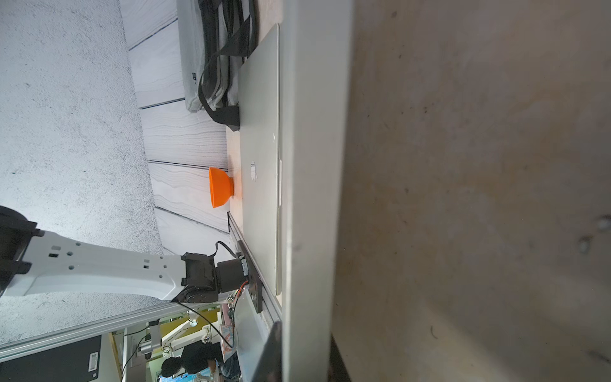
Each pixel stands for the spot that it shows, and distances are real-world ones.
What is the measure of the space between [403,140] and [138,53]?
70.7 cm

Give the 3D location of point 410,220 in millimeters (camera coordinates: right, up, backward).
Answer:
(54, -10, -105)

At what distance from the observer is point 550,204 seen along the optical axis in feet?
0.201

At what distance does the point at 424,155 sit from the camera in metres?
0.095

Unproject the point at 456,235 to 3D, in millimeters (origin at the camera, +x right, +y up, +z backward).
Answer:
(63, -14, -87)

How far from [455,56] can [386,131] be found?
38 mm

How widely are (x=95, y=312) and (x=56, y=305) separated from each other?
0.092m

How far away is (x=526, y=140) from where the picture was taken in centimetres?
6.4

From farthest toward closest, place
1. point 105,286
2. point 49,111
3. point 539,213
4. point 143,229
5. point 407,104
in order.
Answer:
point 143,229 → point 49,111 → point 105,286 → point 407,104 → point 539,213

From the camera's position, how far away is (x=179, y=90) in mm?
576

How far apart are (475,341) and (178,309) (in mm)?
872

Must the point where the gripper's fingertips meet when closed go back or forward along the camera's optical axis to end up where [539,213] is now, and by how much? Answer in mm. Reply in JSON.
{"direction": "back", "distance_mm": 32}

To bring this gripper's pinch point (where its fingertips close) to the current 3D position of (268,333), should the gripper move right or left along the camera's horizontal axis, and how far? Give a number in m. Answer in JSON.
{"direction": "left", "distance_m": 0.058}

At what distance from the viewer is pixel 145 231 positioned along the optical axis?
2.220ft

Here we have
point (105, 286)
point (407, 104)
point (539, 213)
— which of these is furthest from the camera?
point (105, 286)

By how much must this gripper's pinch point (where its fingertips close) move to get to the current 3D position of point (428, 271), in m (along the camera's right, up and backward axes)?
(0.059, 0.019, -0.005)

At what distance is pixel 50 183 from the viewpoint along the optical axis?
0.543 meters

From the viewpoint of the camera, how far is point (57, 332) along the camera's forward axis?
0.617 meters

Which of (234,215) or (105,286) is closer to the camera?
(105,286)

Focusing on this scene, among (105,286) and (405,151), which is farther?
(105,286)

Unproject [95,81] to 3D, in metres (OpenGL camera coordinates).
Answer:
(-0.525, 0.279, -0.544)

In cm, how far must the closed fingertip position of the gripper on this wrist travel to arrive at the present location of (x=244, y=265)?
38.3

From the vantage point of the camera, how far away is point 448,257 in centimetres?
9.1

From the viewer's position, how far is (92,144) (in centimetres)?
56.5

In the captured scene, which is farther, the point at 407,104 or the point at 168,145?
the point at 168,145

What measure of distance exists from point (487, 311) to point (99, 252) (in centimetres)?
44.9

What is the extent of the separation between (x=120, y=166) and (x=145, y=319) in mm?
461
